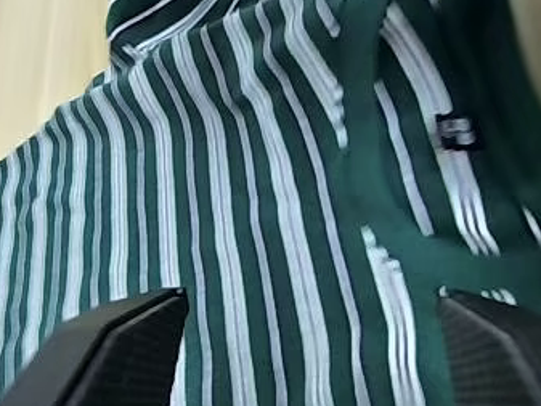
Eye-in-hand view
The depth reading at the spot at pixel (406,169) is 18.4 cm.
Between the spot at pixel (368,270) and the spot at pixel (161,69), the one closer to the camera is the spot at pixel (368,270).
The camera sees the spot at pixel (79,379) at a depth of 6.2 cm.
